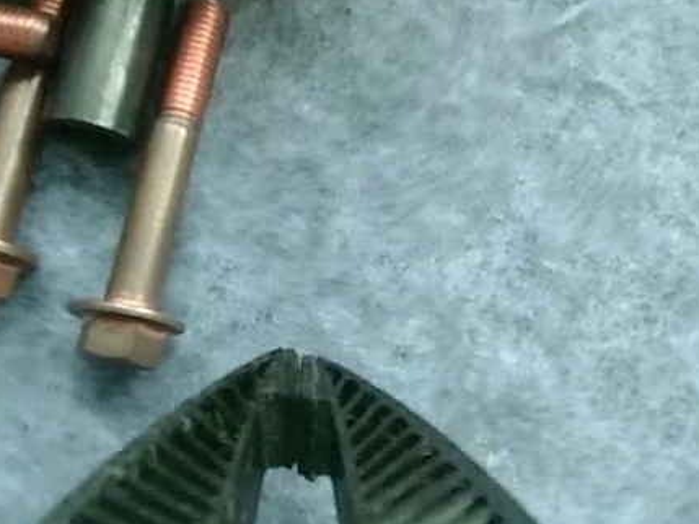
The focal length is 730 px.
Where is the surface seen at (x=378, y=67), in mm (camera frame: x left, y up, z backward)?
(-6, 41, -154)

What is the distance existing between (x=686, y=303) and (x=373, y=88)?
76mm

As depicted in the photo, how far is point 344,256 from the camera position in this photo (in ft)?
0.481

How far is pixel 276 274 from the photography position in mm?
146

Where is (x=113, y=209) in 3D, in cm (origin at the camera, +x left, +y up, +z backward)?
(4.7, 1.1, -14.7)

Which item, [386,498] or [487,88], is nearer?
[386,498]

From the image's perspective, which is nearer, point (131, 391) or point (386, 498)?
point (386, 498)

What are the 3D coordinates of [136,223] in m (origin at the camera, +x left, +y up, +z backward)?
(0.040, 0.007, -0.137)

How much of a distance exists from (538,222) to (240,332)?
6.4 cm

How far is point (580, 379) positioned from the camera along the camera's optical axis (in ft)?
0.470

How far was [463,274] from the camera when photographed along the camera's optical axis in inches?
5.76

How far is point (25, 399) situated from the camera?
0.140 metres

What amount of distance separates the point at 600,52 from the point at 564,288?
0.052 m

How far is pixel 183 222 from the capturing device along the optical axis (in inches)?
5.79

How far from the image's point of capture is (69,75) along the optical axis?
0.138 m

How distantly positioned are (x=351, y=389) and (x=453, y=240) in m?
0.044

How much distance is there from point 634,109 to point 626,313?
4.3 centimetres

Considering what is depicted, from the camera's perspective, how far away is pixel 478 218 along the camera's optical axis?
0.487ft

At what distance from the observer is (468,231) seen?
148 millimetres

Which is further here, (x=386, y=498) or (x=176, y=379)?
(x=176, y=379)

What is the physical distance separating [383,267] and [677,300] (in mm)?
58
